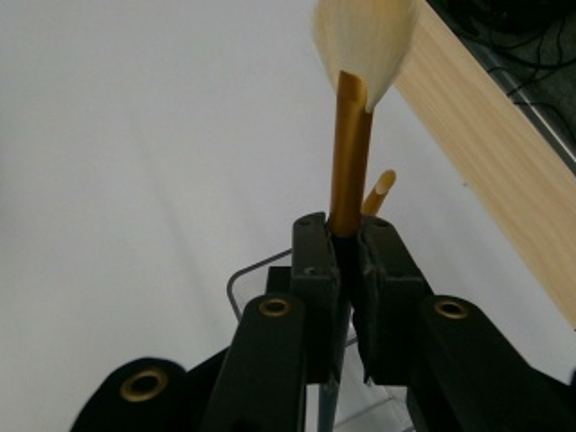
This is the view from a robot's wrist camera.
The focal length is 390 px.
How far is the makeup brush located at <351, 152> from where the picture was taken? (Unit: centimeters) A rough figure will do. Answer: I'd say 9 centimeters.
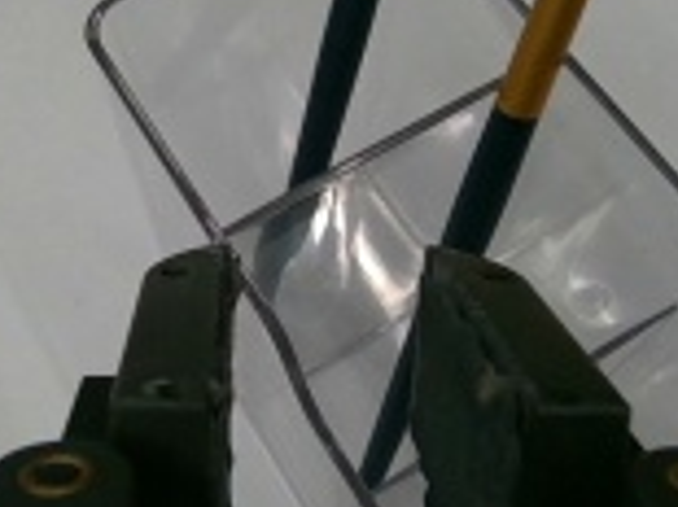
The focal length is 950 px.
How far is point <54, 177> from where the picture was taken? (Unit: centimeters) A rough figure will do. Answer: I'd say 25 centimeters.
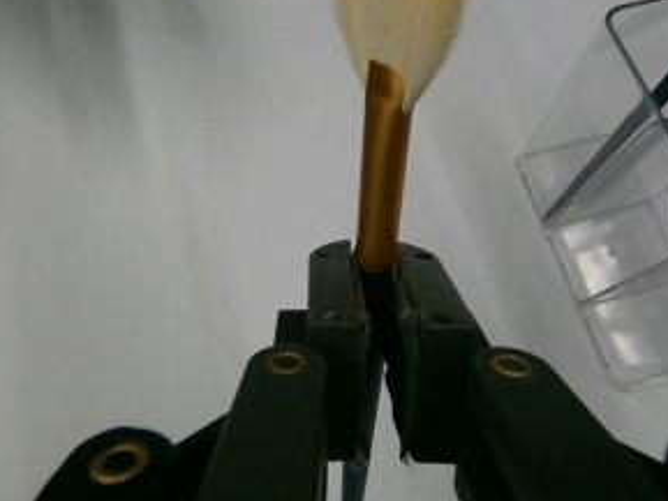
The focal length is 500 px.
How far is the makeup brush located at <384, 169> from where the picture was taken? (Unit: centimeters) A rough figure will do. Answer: I'd say 9 centimeters.
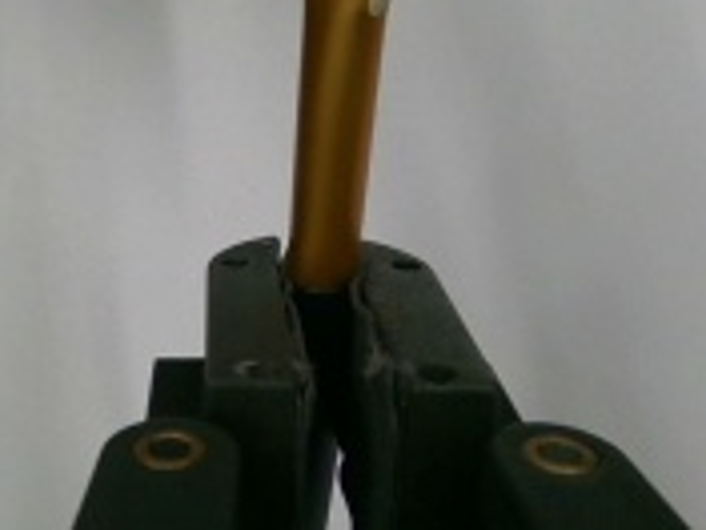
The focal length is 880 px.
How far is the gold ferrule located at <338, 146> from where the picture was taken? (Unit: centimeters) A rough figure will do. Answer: I'd say 9 centimeters.
